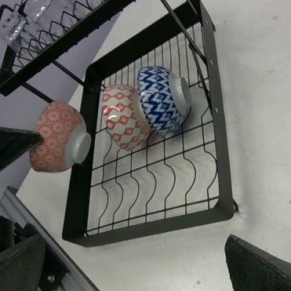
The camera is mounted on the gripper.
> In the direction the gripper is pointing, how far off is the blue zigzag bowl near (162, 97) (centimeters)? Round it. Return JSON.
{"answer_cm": 30}
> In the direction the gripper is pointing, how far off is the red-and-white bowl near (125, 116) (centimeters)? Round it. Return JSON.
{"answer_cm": 32}
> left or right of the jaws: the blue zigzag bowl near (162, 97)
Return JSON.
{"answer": "right"}
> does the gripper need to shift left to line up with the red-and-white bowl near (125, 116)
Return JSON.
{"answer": true}
